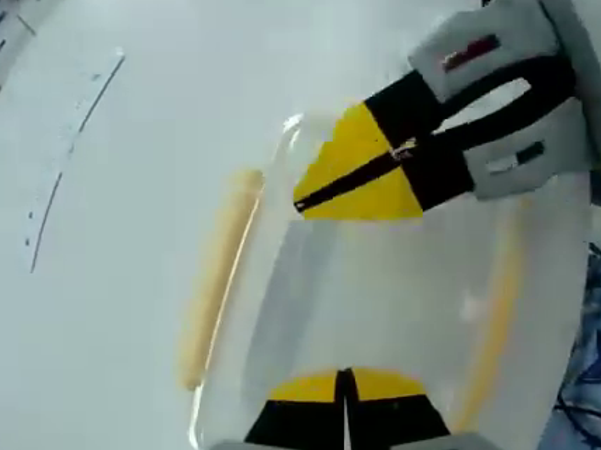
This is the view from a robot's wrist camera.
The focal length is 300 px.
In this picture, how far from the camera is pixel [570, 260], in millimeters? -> 177 mm.
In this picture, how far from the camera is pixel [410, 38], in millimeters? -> 244 mm.
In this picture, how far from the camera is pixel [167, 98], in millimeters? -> 263 mm.
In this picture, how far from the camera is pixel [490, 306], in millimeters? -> 183 mm.
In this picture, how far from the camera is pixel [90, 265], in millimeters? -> 236 mm.
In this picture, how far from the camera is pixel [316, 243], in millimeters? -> 212 mm.
